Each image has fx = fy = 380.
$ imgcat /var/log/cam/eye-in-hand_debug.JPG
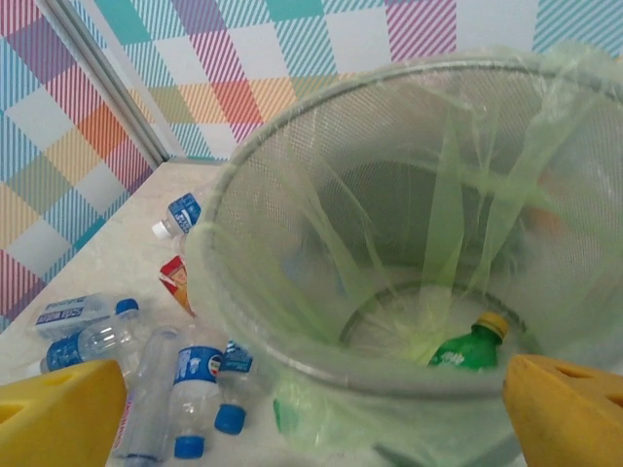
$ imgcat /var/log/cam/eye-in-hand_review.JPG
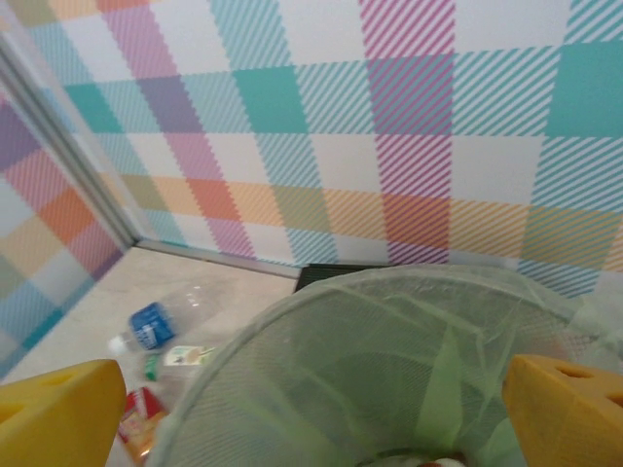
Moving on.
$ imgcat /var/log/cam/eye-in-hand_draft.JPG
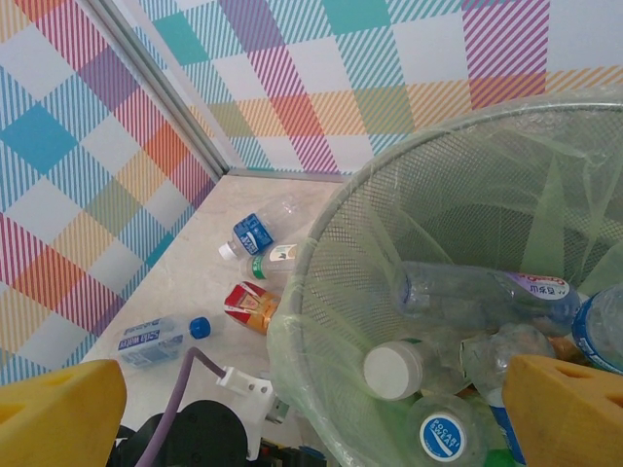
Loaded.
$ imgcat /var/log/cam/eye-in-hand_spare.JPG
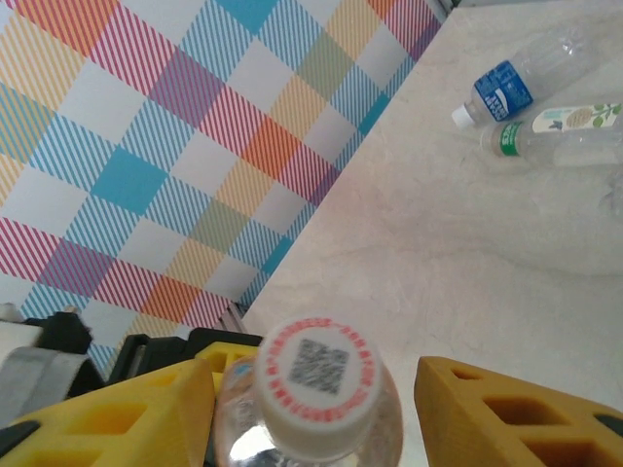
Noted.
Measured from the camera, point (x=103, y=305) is 26.8 inches away.
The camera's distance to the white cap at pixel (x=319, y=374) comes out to 3.1 inches.
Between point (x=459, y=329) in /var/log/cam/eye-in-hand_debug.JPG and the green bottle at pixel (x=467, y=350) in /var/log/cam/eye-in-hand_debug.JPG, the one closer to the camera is the green bottle at pixel (x=467, y=350) in /var/log/cam/eye-in-hand_debug.JPG.
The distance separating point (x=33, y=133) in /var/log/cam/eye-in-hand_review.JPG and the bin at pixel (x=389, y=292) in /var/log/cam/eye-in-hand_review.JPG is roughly 28.8 inches.
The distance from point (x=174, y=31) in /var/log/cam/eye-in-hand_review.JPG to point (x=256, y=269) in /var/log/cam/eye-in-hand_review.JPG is 16.1 inches.
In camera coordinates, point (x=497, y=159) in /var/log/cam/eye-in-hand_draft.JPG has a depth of 11.1 inches.
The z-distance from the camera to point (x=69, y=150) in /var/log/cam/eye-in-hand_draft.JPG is 27.0 inches.
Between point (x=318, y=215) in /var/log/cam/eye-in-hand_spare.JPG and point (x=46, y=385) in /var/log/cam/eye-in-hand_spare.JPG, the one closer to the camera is point (x=46, y=385) in /var/log/cam/eye-in-hand_spare.JPG.
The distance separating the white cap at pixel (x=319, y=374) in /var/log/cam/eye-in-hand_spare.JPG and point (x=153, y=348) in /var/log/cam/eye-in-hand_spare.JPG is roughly 5.5 inches.
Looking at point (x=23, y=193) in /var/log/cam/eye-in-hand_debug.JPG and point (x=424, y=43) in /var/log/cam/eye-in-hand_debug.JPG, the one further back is point (x=23, y=193) in /var/log/cam/eye-in-hand_debug.JPG.
